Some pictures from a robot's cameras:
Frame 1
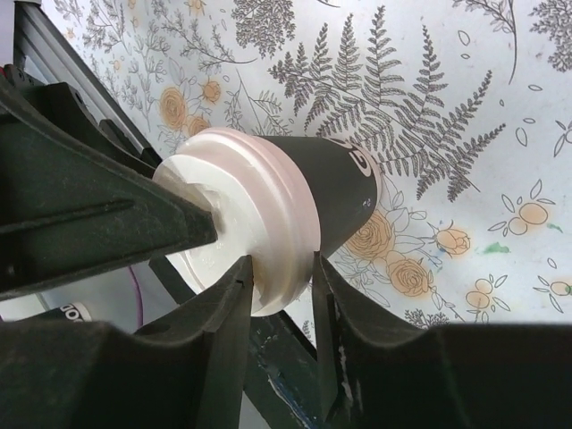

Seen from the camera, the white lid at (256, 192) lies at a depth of 5.5 in.
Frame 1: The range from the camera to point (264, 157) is 5.8 in.
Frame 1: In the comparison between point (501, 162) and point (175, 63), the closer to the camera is point (501, 162).
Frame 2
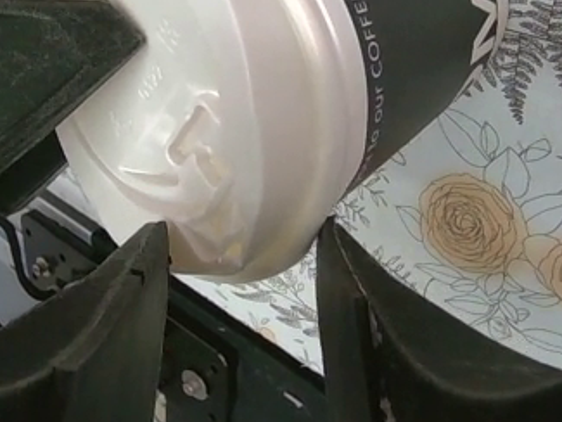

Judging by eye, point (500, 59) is 8.4 in from the camera.
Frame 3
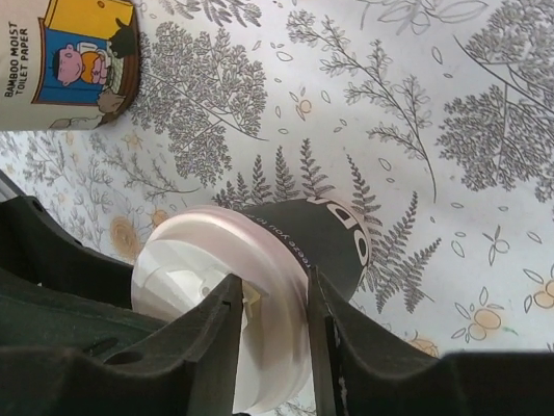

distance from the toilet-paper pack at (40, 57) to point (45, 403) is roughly 10.4 in
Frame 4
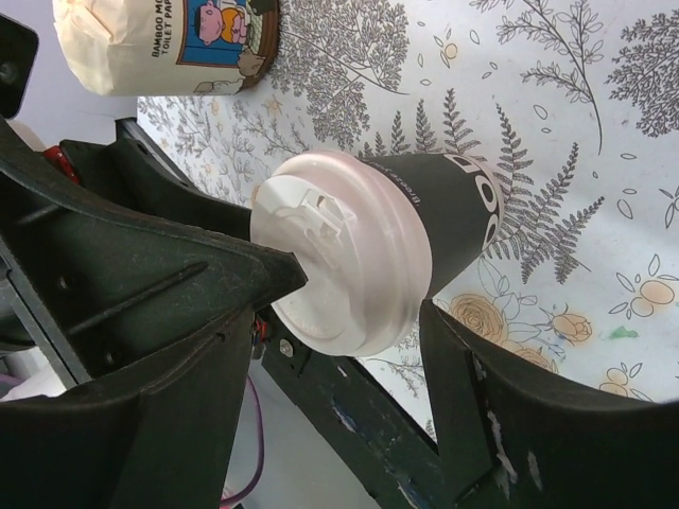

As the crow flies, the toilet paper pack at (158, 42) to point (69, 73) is 12.4 in.
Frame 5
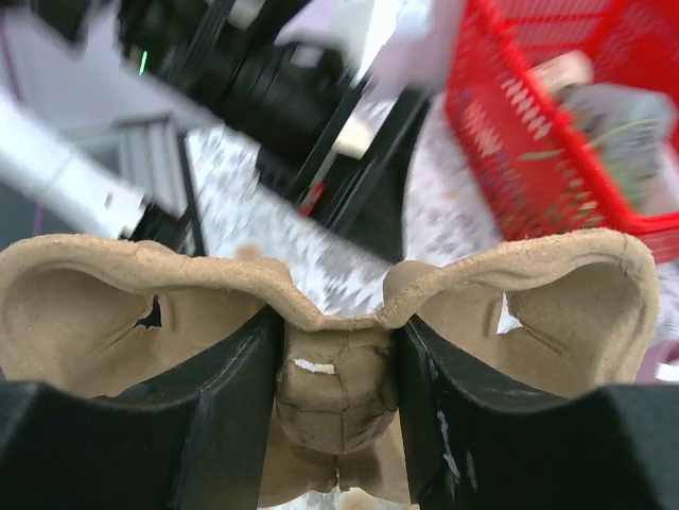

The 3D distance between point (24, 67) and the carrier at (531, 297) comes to 28.2 in.
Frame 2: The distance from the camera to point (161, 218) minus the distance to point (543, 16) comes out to -2.0 in.
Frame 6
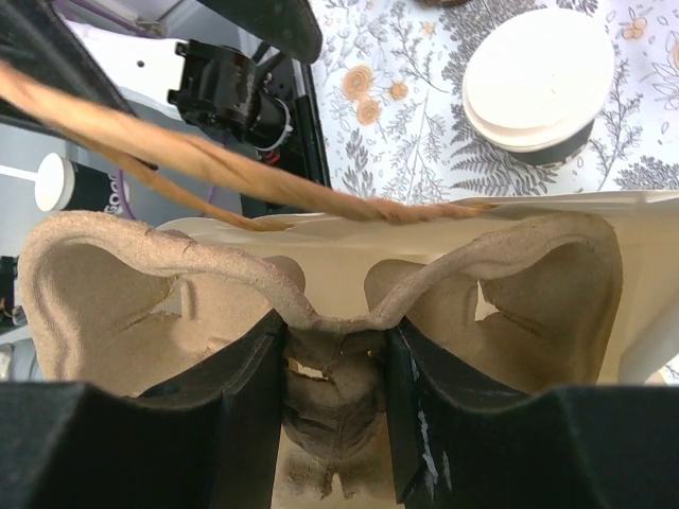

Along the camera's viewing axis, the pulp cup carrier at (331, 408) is 4.4 in out.
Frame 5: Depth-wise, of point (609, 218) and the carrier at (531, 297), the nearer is the carrier at (531, 297).
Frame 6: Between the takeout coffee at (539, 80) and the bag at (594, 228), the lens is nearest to the bag.
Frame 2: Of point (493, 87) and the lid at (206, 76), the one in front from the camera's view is the lid at (206, 76).
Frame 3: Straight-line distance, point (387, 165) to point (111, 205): 10.0 in.
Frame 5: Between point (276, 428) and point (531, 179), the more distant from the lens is point (531, 179).
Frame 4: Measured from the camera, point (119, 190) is 8.5 in away.
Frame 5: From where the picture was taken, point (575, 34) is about 27.8 in away.
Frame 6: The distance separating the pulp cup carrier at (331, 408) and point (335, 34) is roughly 19.2 in.
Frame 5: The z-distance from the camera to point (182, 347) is 6.0 in.
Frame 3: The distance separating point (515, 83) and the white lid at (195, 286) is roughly 6.6 in.
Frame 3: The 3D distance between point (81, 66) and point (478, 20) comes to 9.1 in.
